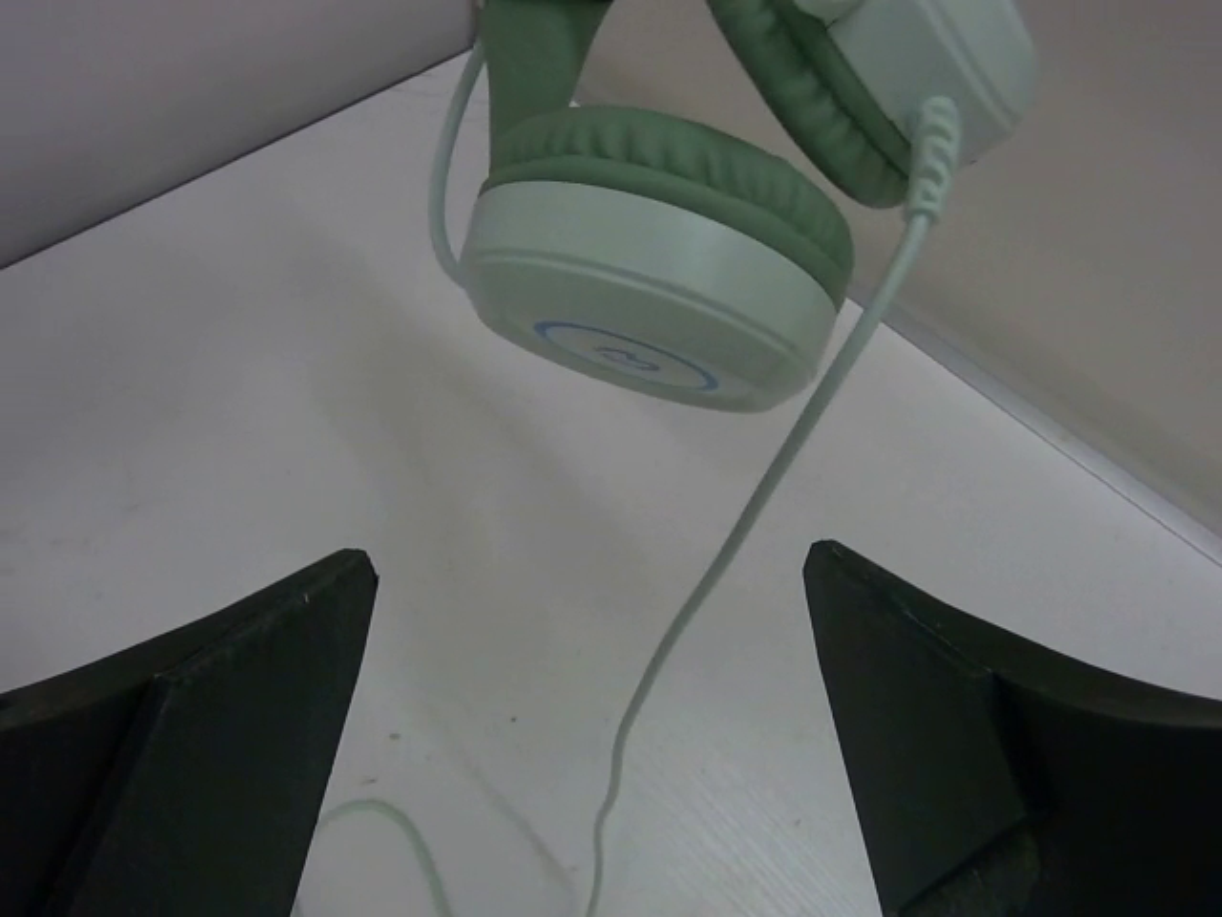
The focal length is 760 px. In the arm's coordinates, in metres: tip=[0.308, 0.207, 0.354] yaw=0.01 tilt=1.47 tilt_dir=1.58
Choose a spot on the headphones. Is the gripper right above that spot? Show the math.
Headphones: pixel (646, 249)
Spot straight below the gripper: (575, 826)
Gap right in the picture ~ 0.012 m
Gap up in the picture ~ 0.067 m
Picture right, in the arm's axes = (cos(yaw), sin(yaw)) = (cos(0.01), sin(0.01)) = (1.000, 0.010)
Picture up, in the arm's axes = (-sin(yaw), cos(yaw)) = (-0.010, 1.000)
Move = gap right * picture right + gap up * picture up = 0.012 * (1.000, 0.010) + 0.067 * (-0.010, 1.000) = (0.011, 0.067) m
New position = tip + move = (0.308, 0.207) + (0.011, 0.067) = (0.319, 0.274) m
Length of the move = sqrt(0.011**2 + 0.067**2) = 0.068 m
Lined up (within 0.02 m)? 0.068 >= 0.02, so no
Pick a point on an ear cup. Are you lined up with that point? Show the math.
Ear cup: pixel (791, 58)
Spot straight below the gripper: (575, 826)
Gap right in the picture ~ 0.041 m
Gap up in the picture ~ 0.093 m
Picture right, in the arm's axes = (cos(yaw), sin(yaw)) = (cos(0.01), sin(0.01)) = (1.000, 0.010)
Picture up, in the arm's axes = (-sin(yaw), cos(yaw)) = (-0.010, 1.000)
Move = gap right * picture right + gap up * picture up = 0.041 * (1.000, 0.010) + 0.093 * (-0.010, 1.000) = (0.040, 0.093) m
New position = tip + move = (0.308, 0.207) + (0.040, 0.093) = (0.348, 0.300) m
Length of the move = sqrt(0.040**2 + 0.093**2) = 0.101 m
Lined up (within 0.02 m)? 0.101 >= 0.02, so no
